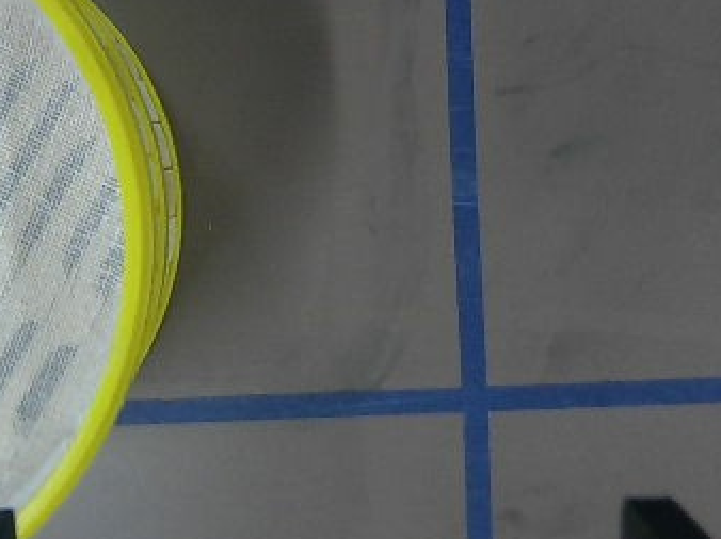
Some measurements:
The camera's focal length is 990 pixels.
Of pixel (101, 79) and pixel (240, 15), pixel (101, 79) is higher.
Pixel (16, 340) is 3.5 inches above the work surface.
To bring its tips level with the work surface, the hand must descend 8.9 inches.
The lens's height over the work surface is 15.1 inches.
